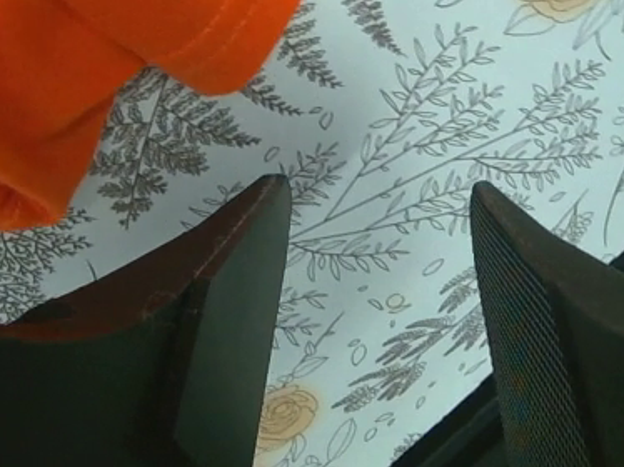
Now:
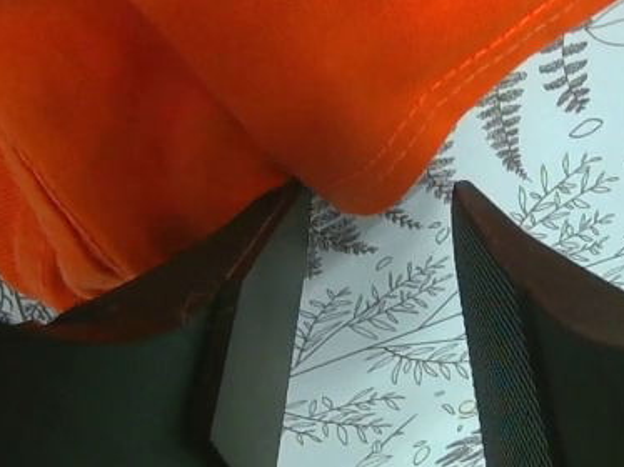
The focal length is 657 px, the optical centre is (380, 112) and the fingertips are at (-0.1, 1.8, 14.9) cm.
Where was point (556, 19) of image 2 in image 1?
out of view
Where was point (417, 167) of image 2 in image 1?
[264, 36]
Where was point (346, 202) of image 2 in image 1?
[198, 78]
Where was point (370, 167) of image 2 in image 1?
[206, 35]
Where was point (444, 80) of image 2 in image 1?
out of view
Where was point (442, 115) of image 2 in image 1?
out of view
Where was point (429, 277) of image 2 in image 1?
[323, 166]
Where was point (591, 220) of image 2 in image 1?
[480, 94]
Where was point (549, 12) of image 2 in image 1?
out of view
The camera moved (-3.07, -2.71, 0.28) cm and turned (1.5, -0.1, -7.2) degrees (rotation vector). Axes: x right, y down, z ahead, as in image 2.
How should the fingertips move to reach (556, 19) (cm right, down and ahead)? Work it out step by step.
Same point in image 1: out of view, so can't triangulate
Depth ≈ 13.8 cm
Right of the camera = (x - centre x) * depth / focal length = (556 - 380) * 13.8 / 657 = 3.7 cm
Down from the camera = (y - centre y) * depth / focal length = (19 - 112) * 13.8 / 657 = -2.0 cm
From the fingertips = (right, down, depth) - fingertips = (3.7, -2.0, 13.8) - (-0.1, 1.8, 14.9) = (3.8, -3.8, -1.1) cm
Between the fingers? no
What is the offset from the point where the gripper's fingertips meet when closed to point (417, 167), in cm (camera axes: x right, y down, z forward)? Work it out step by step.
Same point in image 1: (264, 36)
Lens distortion: small
Corrected for the turn = (264, 36) rotated by (-1.5, 0.1, 7.2) degrees = (275, 40)
Shift in x = 275 - 417 = -142 px
Pixels from centre = 275 - 380 = -105 px
Depth = (focal length * move right - pixels from centre * move ahead) / shift = (657 * (-3.07) - (-105) * 0.28) / (-142) = (-2016.99 - (-29.4)) / (-142) = -1987.59 / (-142) = 14.0 cm
Right of the camera = (x - centre x) * depth / focal length = (417 - 380) * 14.0 / 657 = 0.8 cm
Down from the camera = (y - centre y) * depth / focal length = (167 - 112) * 14.0 / 657 = 1.2 cm
From the fingertips = (right, down, depth) - fingertips = (0.8, 1.2, 14.0) - (-0.1, 1.8, 14.9) = (0.9, -0.6, -0.9) cm
Between the fingers? maybe
